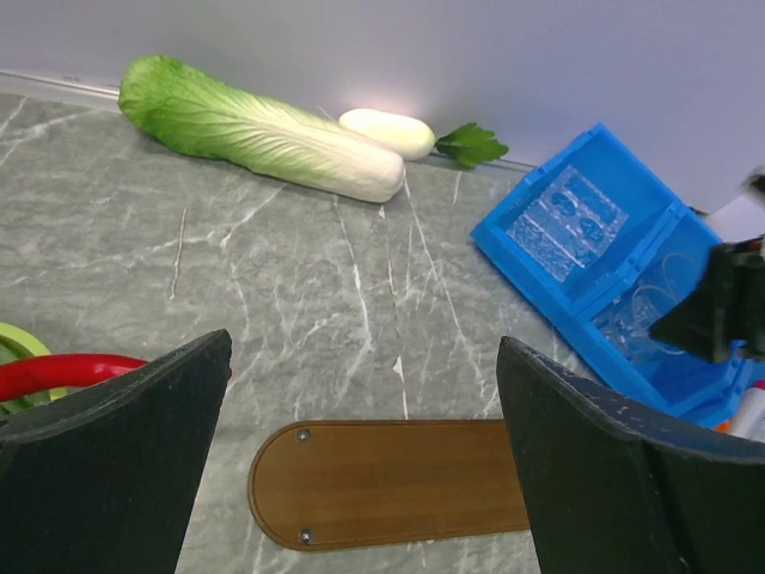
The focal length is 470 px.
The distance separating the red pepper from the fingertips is 25 cm.
